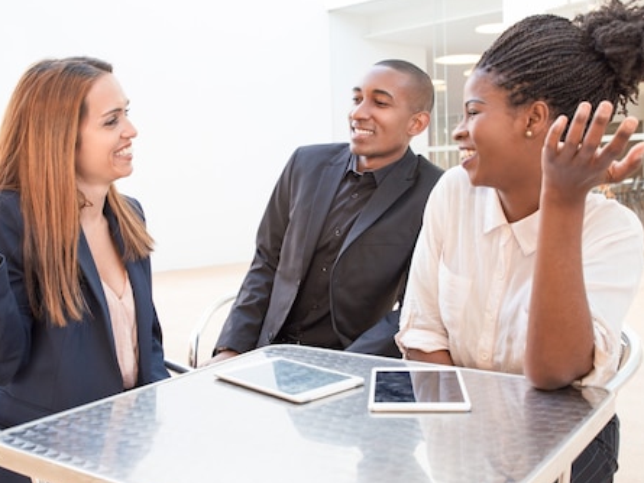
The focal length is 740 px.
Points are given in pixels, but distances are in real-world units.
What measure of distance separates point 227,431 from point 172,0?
914 centimetres

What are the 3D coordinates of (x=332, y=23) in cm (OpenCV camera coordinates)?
(15, -332, 1125)

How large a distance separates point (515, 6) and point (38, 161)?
29.4 ft

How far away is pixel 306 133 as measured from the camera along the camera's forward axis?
10981 millimetres

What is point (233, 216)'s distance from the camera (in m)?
10.1

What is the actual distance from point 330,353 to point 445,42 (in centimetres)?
946

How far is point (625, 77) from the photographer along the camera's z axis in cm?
155

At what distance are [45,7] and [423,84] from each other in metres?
7.07

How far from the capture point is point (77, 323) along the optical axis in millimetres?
1570

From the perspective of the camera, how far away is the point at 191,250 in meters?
9.71

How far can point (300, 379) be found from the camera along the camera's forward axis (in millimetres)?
1258

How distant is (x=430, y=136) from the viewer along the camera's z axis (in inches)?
414

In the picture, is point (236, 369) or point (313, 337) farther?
point (313, 337)

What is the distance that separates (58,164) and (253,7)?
9.04m

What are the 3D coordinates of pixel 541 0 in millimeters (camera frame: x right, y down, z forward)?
(2753, -3017, 9313)

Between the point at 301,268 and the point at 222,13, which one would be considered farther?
the point at 222,13

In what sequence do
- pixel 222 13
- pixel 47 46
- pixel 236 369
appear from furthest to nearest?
pixel 222 13, pixel 47 46, pixel 236 369

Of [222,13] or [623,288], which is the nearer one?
[623,288]

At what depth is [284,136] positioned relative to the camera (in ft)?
34.9

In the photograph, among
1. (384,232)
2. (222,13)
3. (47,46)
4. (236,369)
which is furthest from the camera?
(222,13)

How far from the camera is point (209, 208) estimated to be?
9881 mm

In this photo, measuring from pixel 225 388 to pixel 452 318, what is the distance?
58cm

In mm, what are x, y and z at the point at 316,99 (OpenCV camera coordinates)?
(-88, -2134, 11051)
